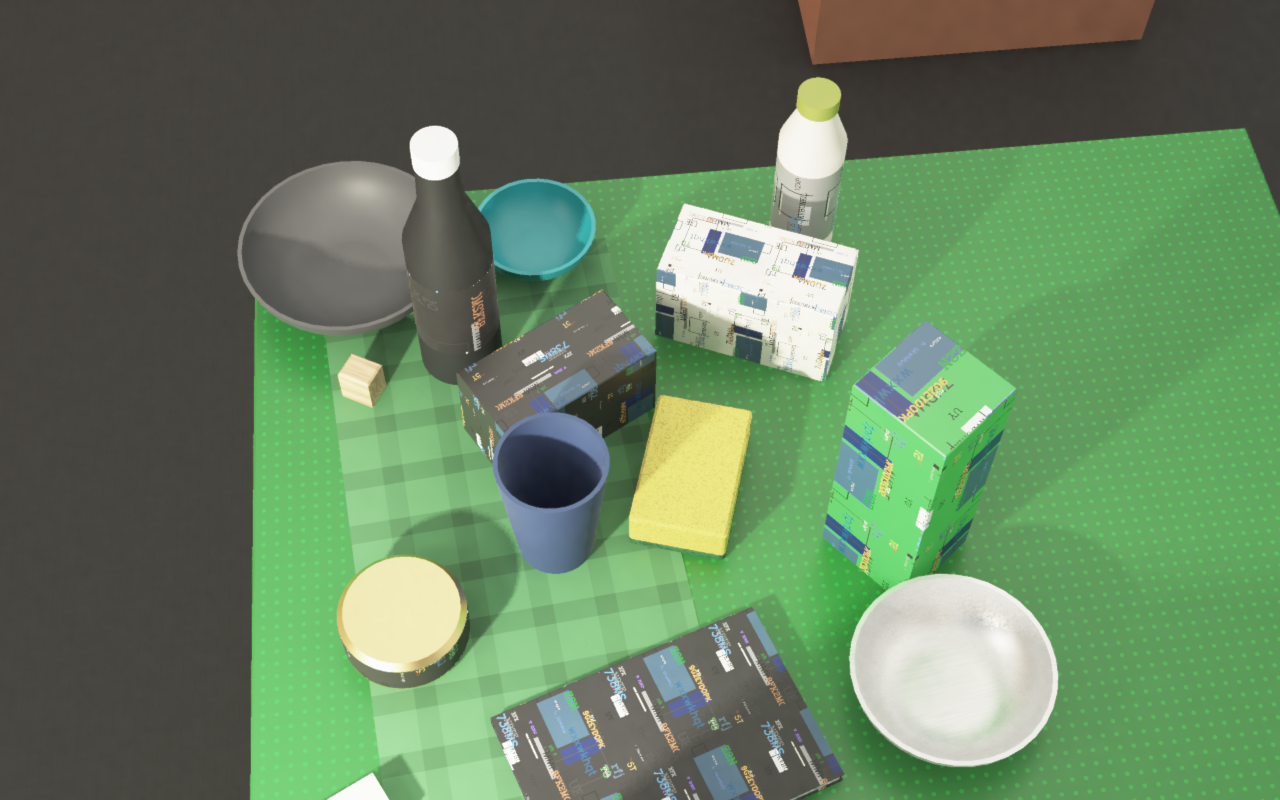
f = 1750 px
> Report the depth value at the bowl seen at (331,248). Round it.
From the look of it, the bowl seen at (331,248) is 134 centimeters from the camera.
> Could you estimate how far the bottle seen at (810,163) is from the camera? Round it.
The estimated depth of the bottle seen at (810,163) from the camera is 126 centimeters.
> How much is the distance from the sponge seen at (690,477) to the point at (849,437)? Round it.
The 3D distance between the sponge seen at (690,477) and the point at (849,437) comes to 14 centimeters.
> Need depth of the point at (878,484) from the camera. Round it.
The z-distance from the camera to the point at (878,484) is 111 centimeters.
